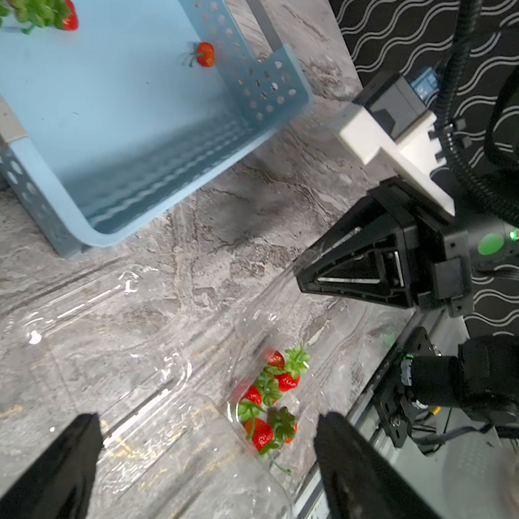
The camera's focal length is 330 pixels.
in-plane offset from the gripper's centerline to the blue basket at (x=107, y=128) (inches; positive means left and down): (4, -2)
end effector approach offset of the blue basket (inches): 9
